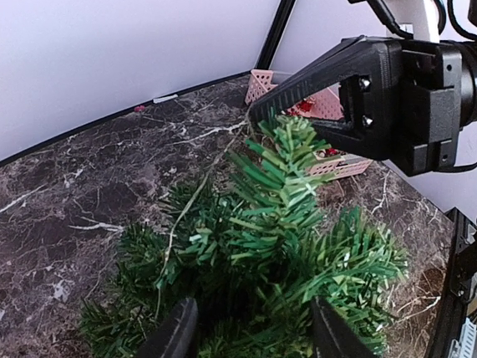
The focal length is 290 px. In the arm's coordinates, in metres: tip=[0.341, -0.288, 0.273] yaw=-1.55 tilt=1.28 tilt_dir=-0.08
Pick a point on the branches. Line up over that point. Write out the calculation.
Branches: pixel (269, 232)
Going straight down, the gripper lands: below the image
Gap right in the image ≈ 0.006 m
Gap up in the image ≈ 0.032 m
Image right, in the arm's axes = (cos(yaw), sin(yaw)) = (cos(-1.55), sin(-1.55)) = (0.021, -1.000)
Image up, in the arm's axes = (-sin(yaw), cos(yaw)) = (1.000, 0.021)
Move = gap right × image right + gap up × image up = 0.006 × (0.021, -1.000) + 0.032 × (1.000, 0.021) = (0.032, -0.005) m
New position = tip + move = (0.341, -0.288) + (0.032, -0.005) = (0.373, -0.293) m
Length of the move = √(0.032² + (-0.005)²) = 0.032 m
Lined up before the move (within 0.02 m)? 0.032 ≥ 0.02, so no
